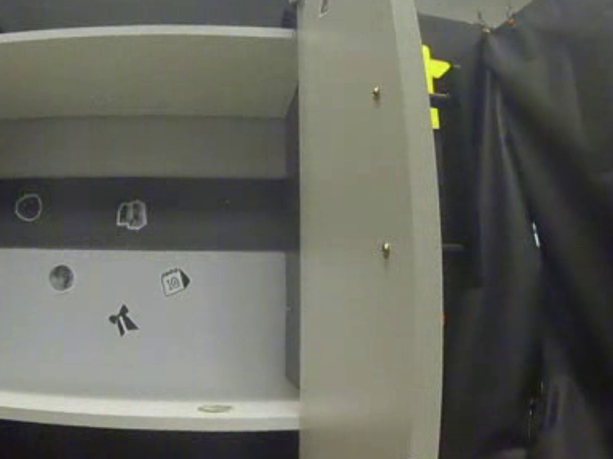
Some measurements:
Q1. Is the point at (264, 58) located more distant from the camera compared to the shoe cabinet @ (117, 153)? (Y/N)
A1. N

